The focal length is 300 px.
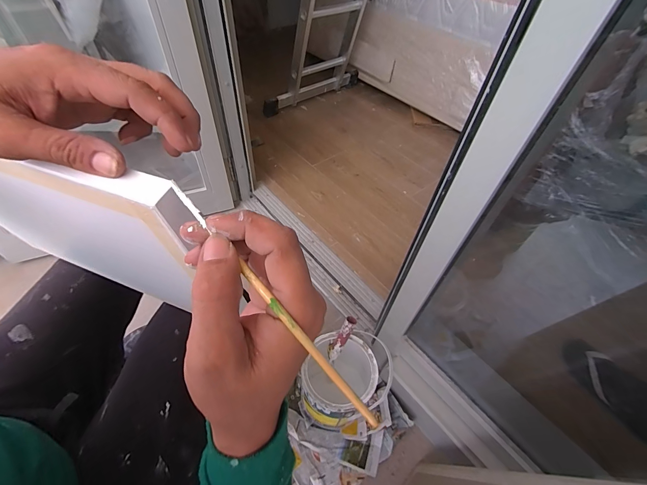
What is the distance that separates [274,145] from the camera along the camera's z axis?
4.719 ft

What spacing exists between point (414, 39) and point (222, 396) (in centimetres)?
181.6

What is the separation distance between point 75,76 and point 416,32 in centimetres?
172.1

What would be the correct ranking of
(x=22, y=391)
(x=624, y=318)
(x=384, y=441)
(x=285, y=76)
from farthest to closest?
(x=285, y=76) → (x=624, y=318) → (x=384, y=441) → (x=22, y=391)

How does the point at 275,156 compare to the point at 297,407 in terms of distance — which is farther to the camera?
the point at 275,156

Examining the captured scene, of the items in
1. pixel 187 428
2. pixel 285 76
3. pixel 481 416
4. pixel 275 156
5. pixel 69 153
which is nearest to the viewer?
pixel 69 153

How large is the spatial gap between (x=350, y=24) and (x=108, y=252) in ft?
5.004

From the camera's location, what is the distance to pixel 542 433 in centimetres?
60.8

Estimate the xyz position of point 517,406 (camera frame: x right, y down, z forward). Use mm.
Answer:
(441, 374, 692)

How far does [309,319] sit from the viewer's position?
0.538 feet

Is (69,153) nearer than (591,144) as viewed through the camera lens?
Yes

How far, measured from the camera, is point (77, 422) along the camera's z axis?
15.71 inches

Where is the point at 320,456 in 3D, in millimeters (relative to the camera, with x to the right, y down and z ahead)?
(-6, 495, 703)

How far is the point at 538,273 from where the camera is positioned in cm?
118.7

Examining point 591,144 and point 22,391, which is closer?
point 22,391

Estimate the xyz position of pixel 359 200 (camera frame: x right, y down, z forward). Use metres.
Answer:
(0.151, -0.174, 1.258)

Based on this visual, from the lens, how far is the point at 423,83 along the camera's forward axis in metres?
1.545

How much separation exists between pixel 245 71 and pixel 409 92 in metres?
0.958

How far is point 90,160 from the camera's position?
190 mm

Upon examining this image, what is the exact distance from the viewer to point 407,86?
1.644m

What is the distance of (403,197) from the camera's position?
50.68 inches

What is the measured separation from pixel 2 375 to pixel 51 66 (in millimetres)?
444

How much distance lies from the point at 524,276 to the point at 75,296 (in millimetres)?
1399
